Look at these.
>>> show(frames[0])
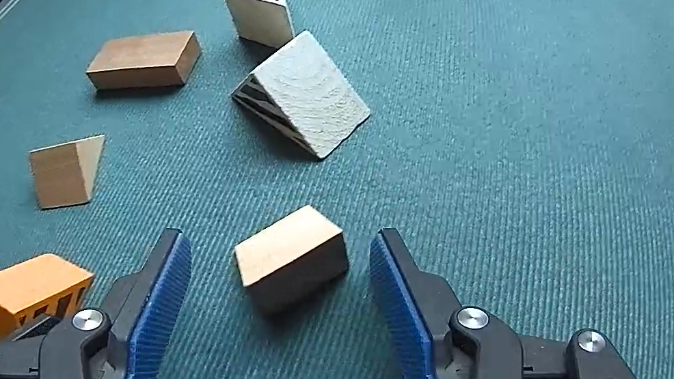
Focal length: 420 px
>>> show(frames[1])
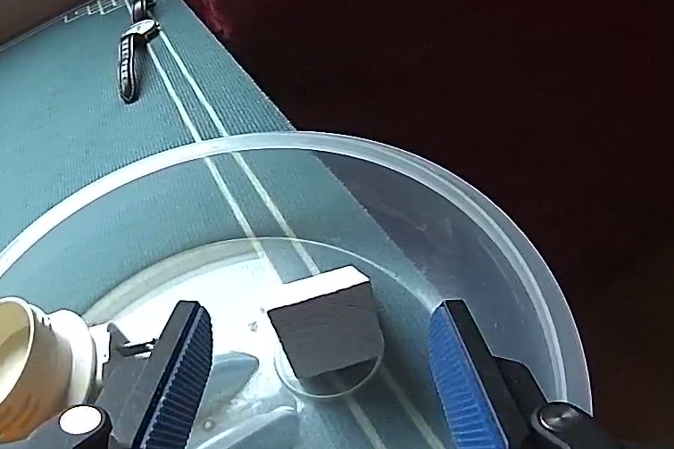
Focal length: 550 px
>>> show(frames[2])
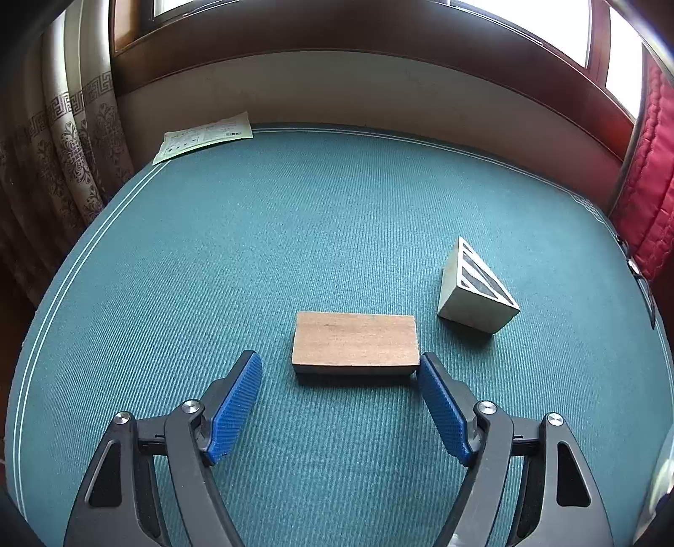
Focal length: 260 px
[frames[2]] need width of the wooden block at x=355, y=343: 0.030 m
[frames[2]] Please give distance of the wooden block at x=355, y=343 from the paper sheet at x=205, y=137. 0.347 m
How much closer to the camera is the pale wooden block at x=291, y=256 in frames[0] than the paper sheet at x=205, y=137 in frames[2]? 0.176 m
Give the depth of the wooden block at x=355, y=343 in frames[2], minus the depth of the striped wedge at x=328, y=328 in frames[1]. -0.038 m
